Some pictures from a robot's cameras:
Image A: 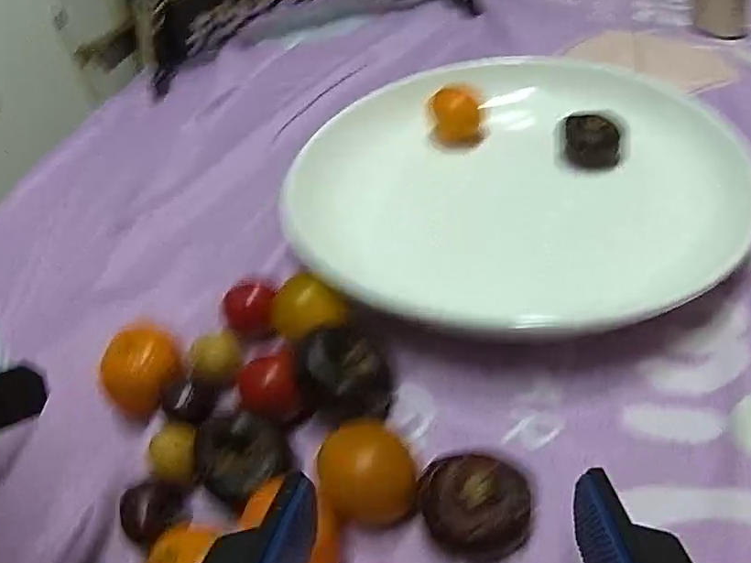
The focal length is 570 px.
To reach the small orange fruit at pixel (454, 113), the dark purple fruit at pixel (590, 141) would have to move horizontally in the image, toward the left.
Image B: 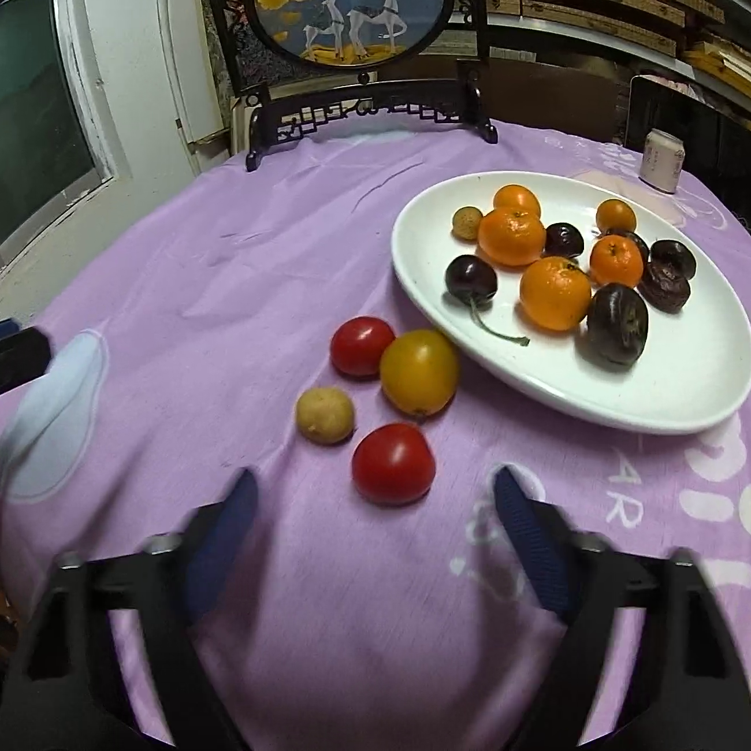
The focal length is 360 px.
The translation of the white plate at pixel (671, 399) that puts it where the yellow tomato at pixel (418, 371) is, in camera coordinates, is 0.14m to the left, 0.01m up and 0.00m forward.
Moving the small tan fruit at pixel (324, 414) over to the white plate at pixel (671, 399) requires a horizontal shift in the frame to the right.
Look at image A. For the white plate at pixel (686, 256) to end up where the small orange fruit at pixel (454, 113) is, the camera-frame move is 0.11m to the left, 0.10m up and 0.07m forward.
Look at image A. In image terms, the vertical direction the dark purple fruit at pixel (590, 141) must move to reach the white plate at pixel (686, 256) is down.
